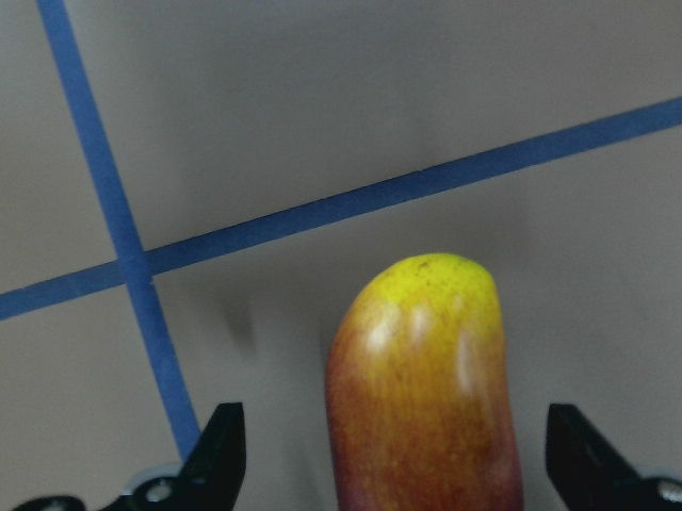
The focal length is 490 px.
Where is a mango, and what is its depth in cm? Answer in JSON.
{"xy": [421, 394], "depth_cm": 15.0}
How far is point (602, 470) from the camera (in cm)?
11.2
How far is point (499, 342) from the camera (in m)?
0.164
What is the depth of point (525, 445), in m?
0.195
